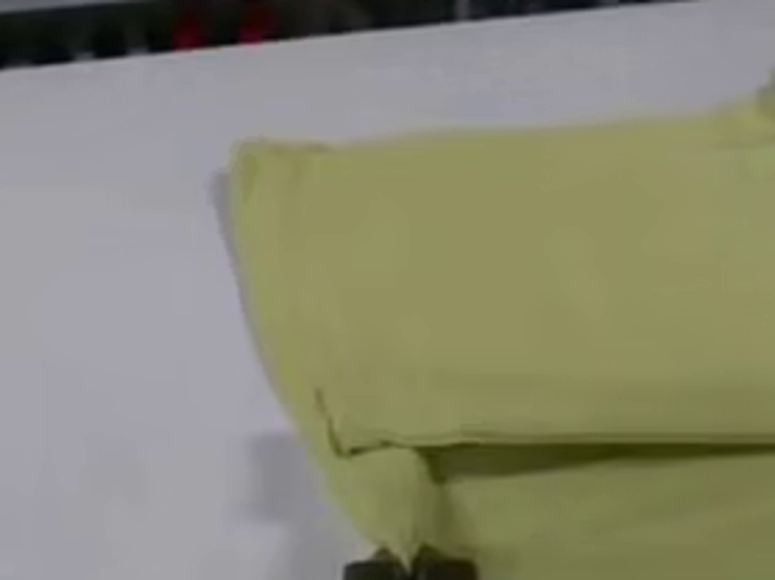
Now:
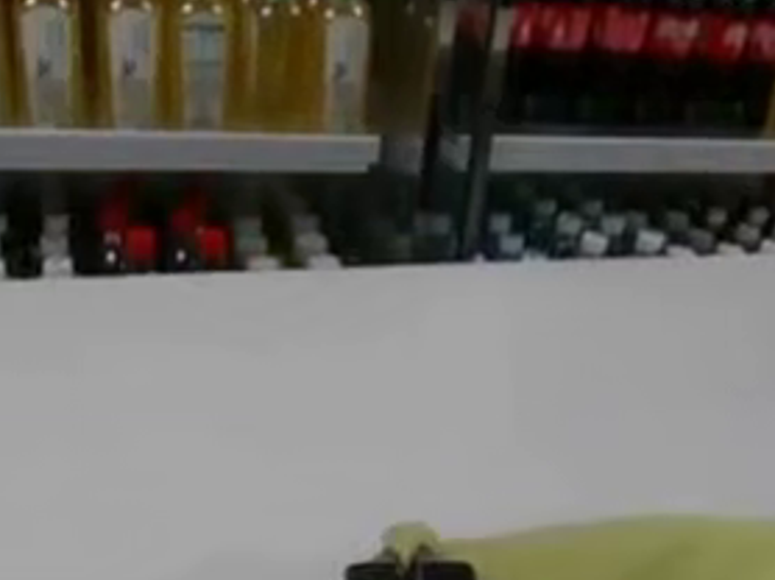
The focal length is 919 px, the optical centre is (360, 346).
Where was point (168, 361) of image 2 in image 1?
[171, 113]
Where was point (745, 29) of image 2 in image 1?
out of view
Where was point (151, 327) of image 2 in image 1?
[162, 92]
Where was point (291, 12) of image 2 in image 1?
out of view
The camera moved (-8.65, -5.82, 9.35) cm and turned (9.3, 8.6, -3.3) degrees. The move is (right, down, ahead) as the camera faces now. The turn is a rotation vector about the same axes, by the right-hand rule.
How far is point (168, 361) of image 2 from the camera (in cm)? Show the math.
In image 1: (171, 113)
Lens distortion: small
With the camera's turn undone = (171, 113) rotated by (-9.3, -8.6, 3.3) degrees = (39, 246)
Parallax in x = 39 - 168 = -129 px
Pixels from centre = 39 - 360 = -321 px
Depth = (focal length · move right - pixels from centre · move ahead) / parallax = (919 · (-8.65) - (-321) · 9.35) / (-129) = (-7949.35 - (-3001.35)) / (-129) = -4948 / (-129) = 38.4 cm
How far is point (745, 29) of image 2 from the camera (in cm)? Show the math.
In image 1: out of view, so can't triangulate
Estimated depth ≈ 106.9 cm
